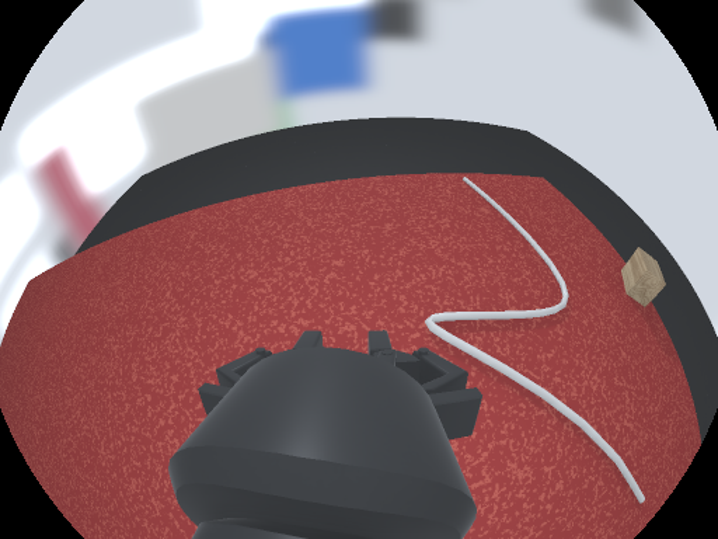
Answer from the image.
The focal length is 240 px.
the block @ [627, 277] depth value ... 6.2 inches
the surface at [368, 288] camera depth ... 7.2 inches
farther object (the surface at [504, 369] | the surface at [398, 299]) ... The surface at [398, 299]
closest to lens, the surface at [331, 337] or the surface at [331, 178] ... The surface at [331, 337]
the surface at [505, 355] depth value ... 5.4 inches
